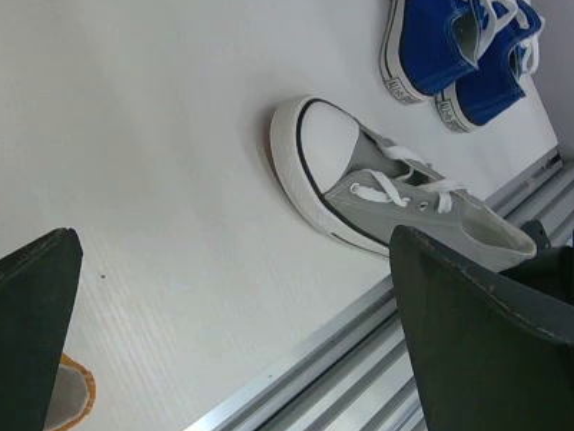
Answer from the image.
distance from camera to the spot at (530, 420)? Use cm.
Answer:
8.5 centimetres
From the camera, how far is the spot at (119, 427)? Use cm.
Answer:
31.3 centimetres
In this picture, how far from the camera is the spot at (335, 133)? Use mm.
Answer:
407 millimetres
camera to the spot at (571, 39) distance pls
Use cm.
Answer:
74.7 centimetres
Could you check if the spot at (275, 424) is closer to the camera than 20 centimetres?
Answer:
nope
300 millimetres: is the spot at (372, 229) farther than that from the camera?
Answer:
yep
